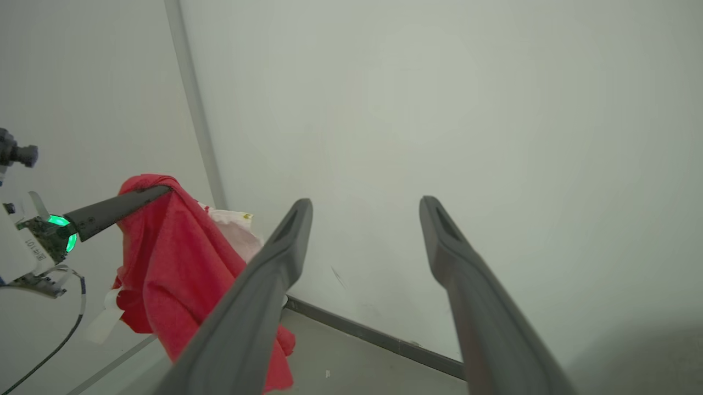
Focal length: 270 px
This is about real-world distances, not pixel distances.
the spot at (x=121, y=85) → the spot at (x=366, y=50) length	49.7 centimeters
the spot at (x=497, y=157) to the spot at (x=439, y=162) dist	8.3 centimeters
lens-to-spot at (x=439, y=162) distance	43.5 centimeters
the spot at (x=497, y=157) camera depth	39.1 centimeters
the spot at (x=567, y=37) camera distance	31.0 centimeters
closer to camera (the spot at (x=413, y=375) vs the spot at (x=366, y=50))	the spot at (x=366, y=50)
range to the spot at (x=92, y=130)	49.6 centimeters
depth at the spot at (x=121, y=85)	53.0 centimeters
